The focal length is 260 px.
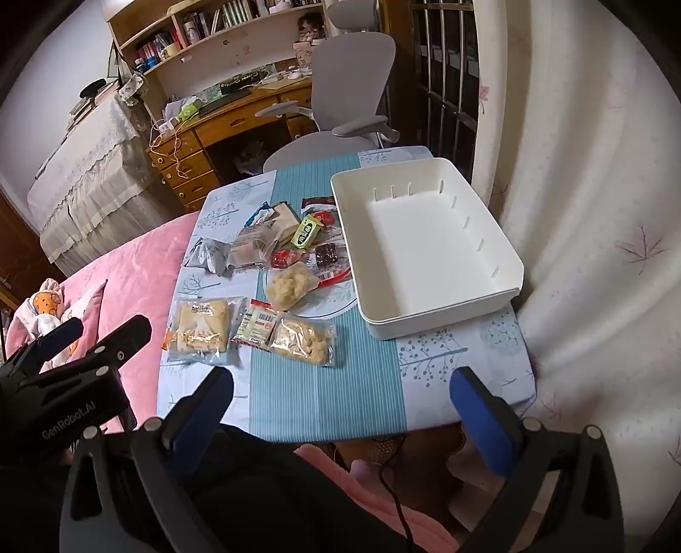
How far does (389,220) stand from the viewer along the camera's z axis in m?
0.495

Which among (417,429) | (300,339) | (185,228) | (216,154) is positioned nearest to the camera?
(417,429)

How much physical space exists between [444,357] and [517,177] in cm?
34.0

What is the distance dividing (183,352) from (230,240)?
278 millimetres

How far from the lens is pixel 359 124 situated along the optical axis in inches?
27.67

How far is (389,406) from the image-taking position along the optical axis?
1.083 feet

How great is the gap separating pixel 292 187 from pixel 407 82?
748 millimetres

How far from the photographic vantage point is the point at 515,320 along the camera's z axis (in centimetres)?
35.5

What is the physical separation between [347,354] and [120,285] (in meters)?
0.958

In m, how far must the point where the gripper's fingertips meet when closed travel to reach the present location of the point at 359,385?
0.244

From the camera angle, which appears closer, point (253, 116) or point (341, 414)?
point (341, 414)

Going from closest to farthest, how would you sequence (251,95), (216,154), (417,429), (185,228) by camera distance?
(417,429) < (185,228) < (251,95) < (216,154)

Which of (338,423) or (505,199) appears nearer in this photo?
(338,423)

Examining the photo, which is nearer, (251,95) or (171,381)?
(171,381)

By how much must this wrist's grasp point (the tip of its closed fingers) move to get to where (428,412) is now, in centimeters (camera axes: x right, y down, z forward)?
(11.7, 12.6, 18.6)

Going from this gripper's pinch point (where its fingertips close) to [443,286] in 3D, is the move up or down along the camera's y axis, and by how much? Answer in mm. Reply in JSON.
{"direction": "up", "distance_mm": 48}

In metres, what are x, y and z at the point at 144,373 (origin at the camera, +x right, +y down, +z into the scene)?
(-0.557, 0.227, 0.556)

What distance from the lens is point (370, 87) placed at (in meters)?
0.757

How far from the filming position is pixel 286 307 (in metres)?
0.410

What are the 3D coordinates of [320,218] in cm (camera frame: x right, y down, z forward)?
(-4.1, -14.4, 48.6)

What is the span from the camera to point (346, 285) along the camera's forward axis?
0.440 meters

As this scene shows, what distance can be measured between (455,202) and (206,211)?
63.2 centimetres

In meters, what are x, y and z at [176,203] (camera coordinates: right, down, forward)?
(-1.129, -0.615, 1.450)

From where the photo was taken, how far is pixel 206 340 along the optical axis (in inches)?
15.59

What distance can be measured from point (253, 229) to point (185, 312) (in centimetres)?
20.8

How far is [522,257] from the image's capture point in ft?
1.100

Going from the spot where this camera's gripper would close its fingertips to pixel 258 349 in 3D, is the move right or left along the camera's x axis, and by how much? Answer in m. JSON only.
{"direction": "left", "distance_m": 0.138}
